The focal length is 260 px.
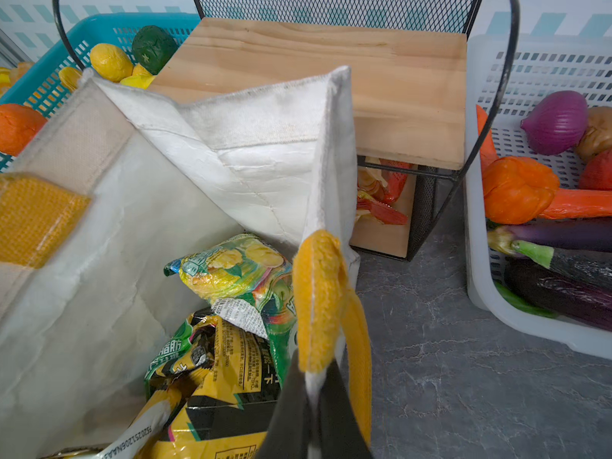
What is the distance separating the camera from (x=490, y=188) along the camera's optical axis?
0.259 meters

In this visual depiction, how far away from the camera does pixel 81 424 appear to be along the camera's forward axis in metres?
0.178

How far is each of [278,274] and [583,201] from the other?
0.331 metres

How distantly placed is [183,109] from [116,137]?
0.053 m

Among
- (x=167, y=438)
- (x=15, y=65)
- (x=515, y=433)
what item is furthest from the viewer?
(x=15, y=65)

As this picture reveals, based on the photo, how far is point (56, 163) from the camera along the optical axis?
0.458 ft

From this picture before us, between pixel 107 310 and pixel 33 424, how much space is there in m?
0.061

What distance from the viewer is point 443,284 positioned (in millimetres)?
300

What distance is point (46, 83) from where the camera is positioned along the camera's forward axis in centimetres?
42.0

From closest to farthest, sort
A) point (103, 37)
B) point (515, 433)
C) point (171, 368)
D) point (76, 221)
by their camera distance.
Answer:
point (76, 221) < point (171, 368) < point (515, 433) < point (103, 37)

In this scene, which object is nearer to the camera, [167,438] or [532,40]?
[167,438]

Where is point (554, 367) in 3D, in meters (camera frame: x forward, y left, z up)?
(0.255, -0.252, -0.130)

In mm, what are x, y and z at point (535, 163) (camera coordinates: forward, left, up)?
(255, -239, 64)

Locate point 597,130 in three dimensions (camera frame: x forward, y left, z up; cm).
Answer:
(30.2, -36.4, 11.6)

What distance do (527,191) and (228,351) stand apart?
0.304 m

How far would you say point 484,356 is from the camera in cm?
26.7

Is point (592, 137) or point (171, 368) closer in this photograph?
point (171, 368)

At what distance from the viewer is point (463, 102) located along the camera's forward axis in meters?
0.193

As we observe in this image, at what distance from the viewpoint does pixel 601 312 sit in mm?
220

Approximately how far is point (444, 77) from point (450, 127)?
54 millimetres

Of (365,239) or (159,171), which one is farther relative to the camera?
(365,239)

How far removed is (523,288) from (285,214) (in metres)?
0.255

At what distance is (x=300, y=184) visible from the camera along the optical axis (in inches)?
6.58
